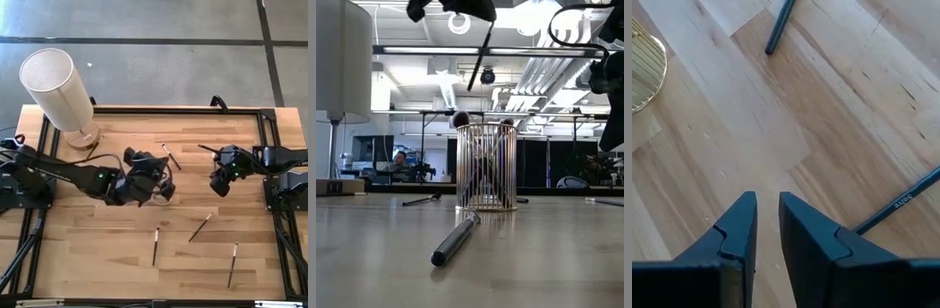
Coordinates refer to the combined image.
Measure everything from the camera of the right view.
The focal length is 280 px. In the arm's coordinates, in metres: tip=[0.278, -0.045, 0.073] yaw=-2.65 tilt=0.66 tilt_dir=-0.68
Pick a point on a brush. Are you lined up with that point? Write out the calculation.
Brush: pixel (929, 181)
Going straight down, the gripper lands at: (798, 210)
Gap right in the image ≈ 0.081 m
Gap up in the image ≈ 0.016 m
Image right, in the arm's axes = (cos(yaw), sin(yaw)) = (cos(-2.65), sin(-2.65)) = (-0.882, -0.472)
Image up, in the arm's axes = (-sin(yaw), cos(yaw)) = (0.472, -0.882)
Move = gap right × image right + gap up × image up = 0.081 × (-0.882, -0.472) + 0.016 × (0.472, -0.882) = (-0.064, -0.052) m
Target = tip + move = (0.278, -0.045) + (-0.064, -0.052) = (0.214, -0.097) m
Distance to move = √((-0.064)² + (-0.052)²) = 0.082 m
Lined up (within 0.02 m)? 0.082 ≥ 0.02, so no
